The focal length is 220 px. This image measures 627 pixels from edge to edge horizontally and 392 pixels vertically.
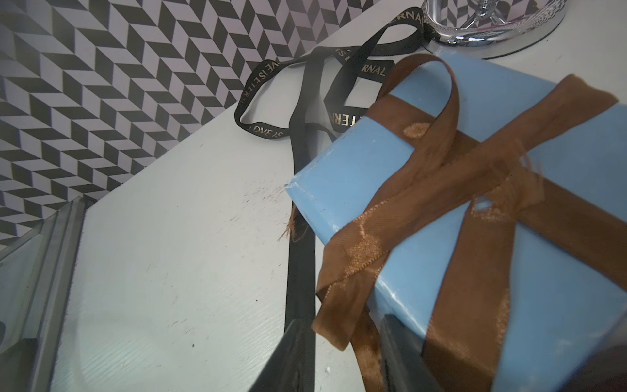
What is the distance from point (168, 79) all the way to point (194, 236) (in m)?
0.222

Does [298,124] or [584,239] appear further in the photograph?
[298,124]

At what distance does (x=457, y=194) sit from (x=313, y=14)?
38.4cm

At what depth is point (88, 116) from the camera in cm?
30.3

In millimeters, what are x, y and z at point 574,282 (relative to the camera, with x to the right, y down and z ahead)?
(87, 26, 76)

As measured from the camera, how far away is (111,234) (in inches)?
12.39

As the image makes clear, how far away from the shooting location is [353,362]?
15.2 cm

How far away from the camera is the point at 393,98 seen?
0.141 metres

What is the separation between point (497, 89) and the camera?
0.125 meters

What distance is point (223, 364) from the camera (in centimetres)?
18.3

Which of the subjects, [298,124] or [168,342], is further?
[298,124]

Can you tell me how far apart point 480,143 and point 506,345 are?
82mm

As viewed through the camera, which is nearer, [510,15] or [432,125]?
[432,125]

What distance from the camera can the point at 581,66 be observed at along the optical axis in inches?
8.05

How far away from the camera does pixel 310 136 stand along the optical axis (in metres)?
0.266

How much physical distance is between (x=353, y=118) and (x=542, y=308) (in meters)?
0.214

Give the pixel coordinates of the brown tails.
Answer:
(342,305)

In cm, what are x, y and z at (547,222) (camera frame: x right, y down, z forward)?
(8.6, 0.7, 8.5)
